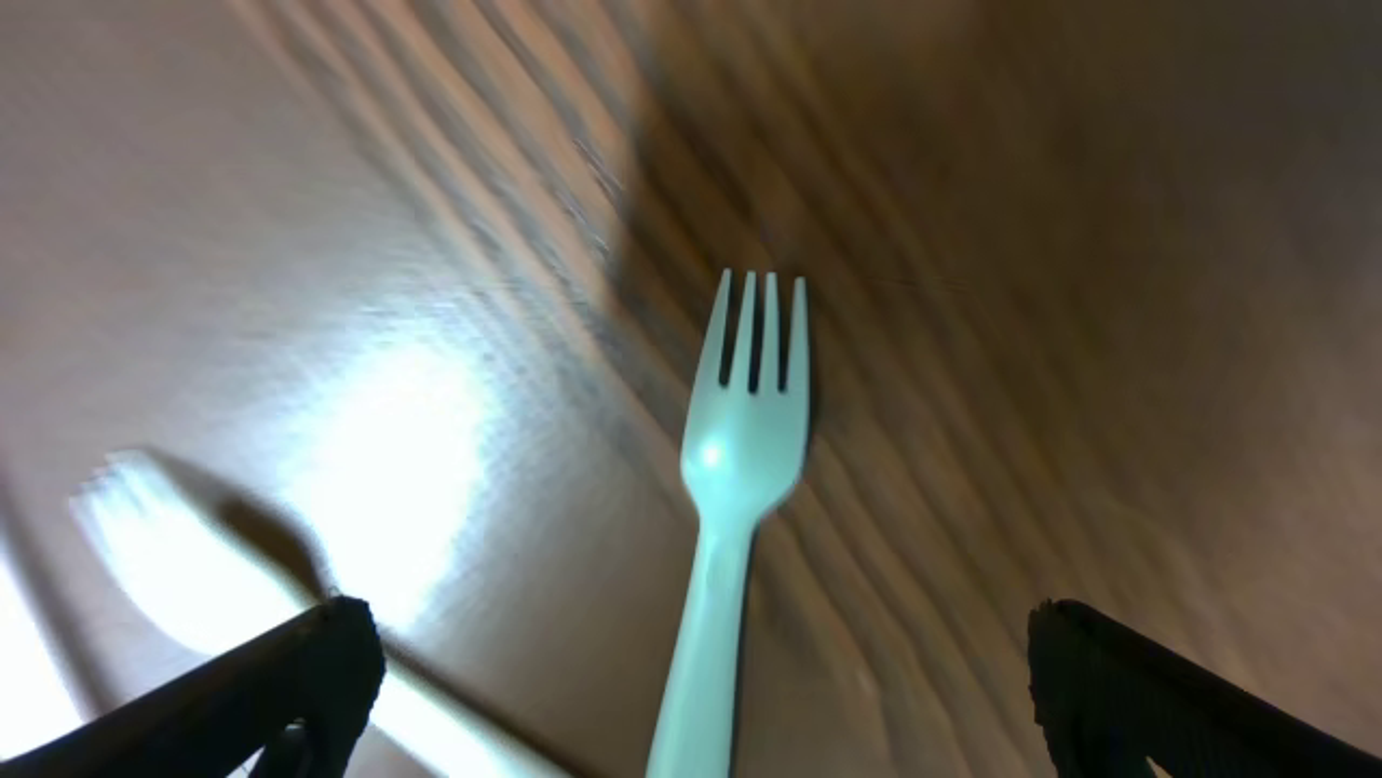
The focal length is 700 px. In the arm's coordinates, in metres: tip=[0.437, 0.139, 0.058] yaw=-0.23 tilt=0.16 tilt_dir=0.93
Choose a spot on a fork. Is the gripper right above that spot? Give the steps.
Fork: pixel (746, 424)
Spot straight below the gripper: (675, 455)
Gap right in the picture ≈ 0.015 m
Gap up in the picture ≈ 0.009 m
Picture right, in the arm's axes = (cos(yaw), sin(yaw)) = (cos(-0.23), sin(-0.23)) = (0.974, -0.228)
Picture up, in the arm's axes = (-sin(yaw), cos(yaw)) = (0.228, 0.974)
Move = gap right × picture right + gap up × picture up = 0.015 × (0.974, -0.228) + 0.009 × (0.228, 0.974) = (0.017, 0.005) m
New position = tip + move = (0.437, 0.139) + (0.017, 0.005) = (0.454, 0.144) m
Length of the move = √(0.017² + 0.005²) = 0.018 m
Lined up (within 0.02 m)? 0.018 < 0.02, so yes
